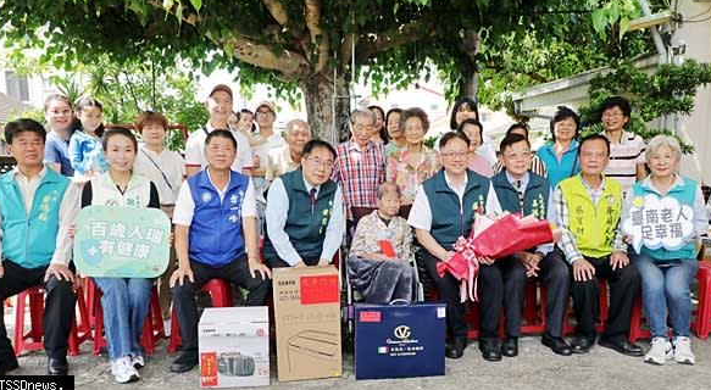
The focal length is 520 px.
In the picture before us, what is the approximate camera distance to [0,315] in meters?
3.04

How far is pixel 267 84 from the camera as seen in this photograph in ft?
25.4

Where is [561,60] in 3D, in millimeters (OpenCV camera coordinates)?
(3771, -2465, 9471)

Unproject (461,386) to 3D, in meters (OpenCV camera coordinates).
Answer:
(0.60, 1.09, 2.92)

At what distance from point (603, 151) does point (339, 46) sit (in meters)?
2.77

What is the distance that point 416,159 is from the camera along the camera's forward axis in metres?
4.02

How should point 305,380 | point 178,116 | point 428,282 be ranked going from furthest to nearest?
point 178,116 → point 428,282 → point 305,380

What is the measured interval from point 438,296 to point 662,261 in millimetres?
1546

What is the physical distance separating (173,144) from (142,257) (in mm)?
9166

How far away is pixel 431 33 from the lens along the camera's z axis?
5331 millimetres

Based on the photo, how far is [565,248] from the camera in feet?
11.7

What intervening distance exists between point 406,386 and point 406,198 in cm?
146

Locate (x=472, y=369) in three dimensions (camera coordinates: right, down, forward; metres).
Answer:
(0.71, 1.07, 3.16)

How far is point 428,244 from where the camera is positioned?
3446 mm

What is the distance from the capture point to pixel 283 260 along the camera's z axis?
11.2 ft

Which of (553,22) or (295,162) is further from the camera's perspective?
(553,22)

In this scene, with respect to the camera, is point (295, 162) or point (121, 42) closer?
point (295, 162)

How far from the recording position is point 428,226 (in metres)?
3.49

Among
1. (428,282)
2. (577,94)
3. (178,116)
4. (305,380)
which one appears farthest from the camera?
(178,116)

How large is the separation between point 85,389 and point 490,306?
98.1 inches

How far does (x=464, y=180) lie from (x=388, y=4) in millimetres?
2350

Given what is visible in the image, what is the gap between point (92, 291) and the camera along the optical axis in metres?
3.50
